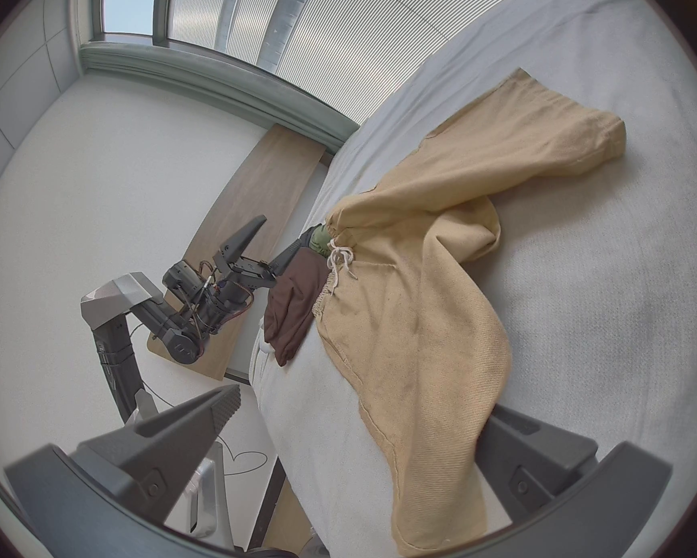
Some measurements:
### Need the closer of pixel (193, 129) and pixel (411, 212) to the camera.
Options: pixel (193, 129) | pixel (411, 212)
pixel (411, 212)

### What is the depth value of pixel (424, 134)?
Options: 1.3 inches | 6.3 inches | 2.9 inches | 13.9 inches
13.9 inches

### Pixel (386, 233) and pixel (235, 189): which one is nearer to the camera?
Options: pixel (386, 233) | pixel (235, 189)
pixel (386, 233)

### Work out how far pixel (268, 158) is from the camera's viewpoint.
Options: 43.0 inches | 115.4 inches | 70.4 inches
43.0 inches

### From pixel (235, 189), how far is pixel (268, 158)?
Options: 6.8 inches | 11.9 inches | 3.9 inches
11.9 inches

